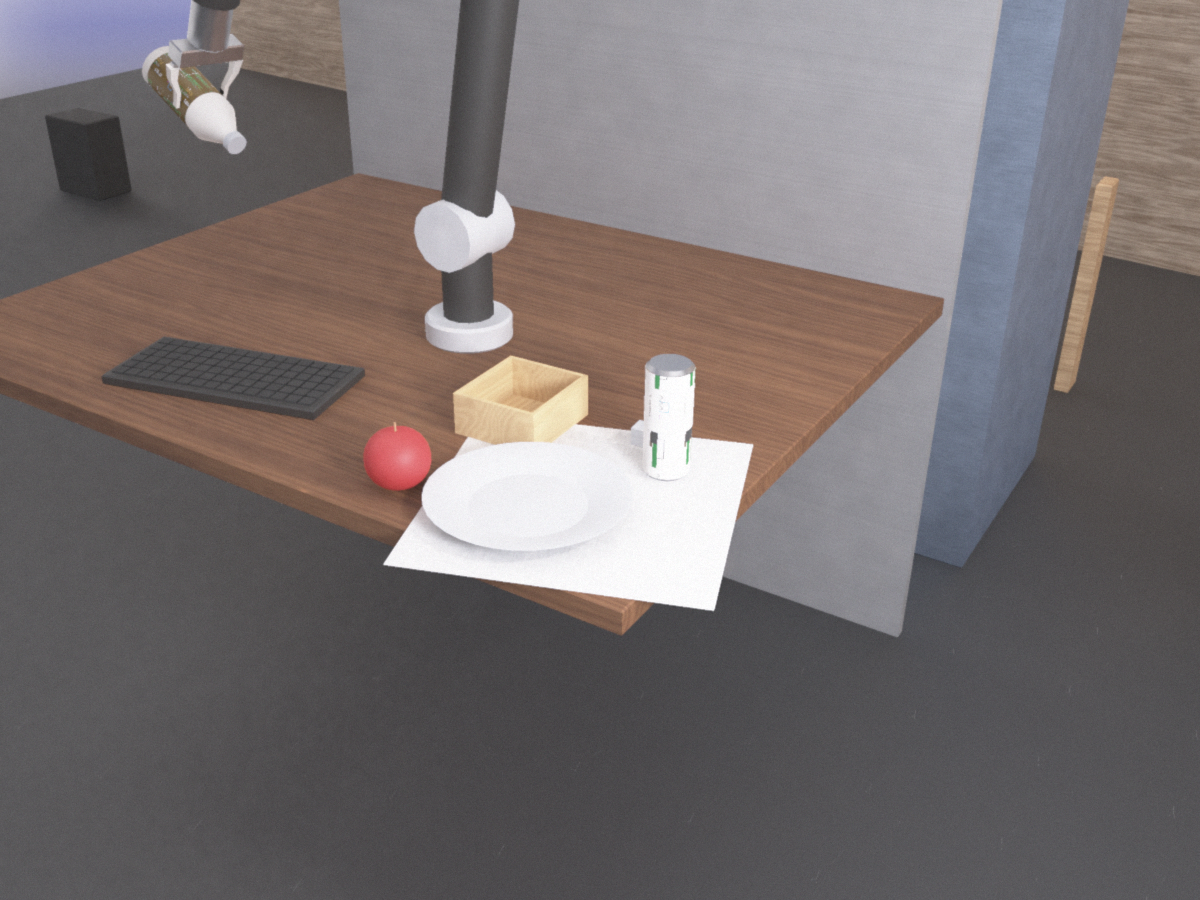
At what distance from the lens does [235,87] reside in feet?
18.755

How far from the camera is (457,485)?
52.56 inches

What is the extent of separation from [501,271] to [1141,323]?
2.192m

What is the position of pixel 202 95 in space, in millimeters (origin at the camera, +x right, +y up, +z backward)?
(-567, 506, -1767)

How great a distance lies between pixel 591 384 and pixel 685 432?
268mm

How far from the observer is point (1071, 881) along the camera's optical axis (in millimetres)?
1683

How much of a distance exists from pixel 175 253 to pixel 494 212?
0.656 m

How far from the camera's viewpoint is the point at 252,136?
497.4 centimetres

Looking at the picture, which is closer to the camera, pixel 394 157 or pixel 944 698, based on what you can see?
pixel 944 698

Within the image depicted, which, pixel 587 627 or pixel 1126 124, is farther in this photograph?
pixel 1126 124

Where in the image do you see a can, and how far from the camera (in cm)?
(668, 416), 132.5 cm

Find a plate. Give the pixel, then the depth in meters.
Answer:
(527, 496), 1.329 meters

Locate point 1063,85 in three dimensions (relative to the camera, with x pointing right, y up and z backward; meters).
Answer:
(0.741, 0.583, -1.981)

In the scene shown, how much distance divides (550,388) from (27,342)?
2.416 feet

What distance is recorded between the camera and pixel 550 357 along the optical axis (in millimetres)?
1652

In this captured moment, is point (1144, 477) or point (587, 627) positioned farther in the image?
point (1144, 477)

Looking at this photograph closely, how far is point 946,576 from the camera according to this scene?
7.597 feet

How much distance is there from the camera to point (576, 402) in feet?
4.832

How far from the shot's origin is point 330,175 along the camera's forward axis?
4517 mm
